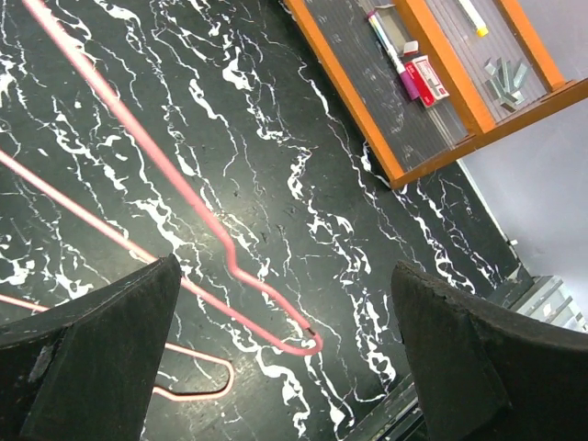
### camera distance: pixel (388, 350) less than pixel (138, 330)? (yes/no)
No

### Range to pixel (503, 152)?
49.6 centimeters or so.

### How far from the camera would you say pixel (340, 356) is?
I'd say 40.3 centimeters.

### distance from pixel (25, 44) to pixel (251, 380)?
Close to 40.8 centimeters.

